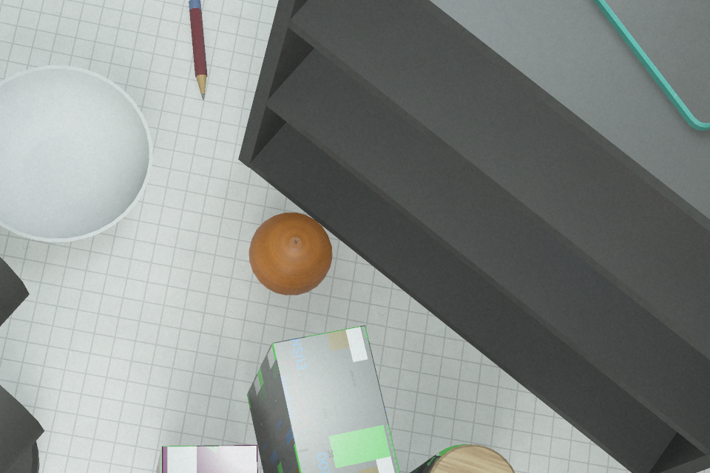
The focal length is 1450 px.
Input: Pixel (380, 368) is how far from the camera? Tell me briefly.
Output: The depth at pixel (380, 368) is 1.21 m.
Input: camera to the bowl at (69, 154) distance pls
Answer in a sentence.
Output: In this image, the depth of the bowl at (69, 154) is roughly 1.21 m.
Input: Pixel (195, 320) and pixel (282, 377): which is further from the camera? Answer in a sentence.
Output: Between pixel (195, 320) and pixel (282, 377), the object deeper in the scene is pixel (195, 320).
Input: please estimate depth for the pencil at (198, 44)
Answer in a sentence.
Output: The camera is separated from the pencil at (198, 44) by 1.26 m.
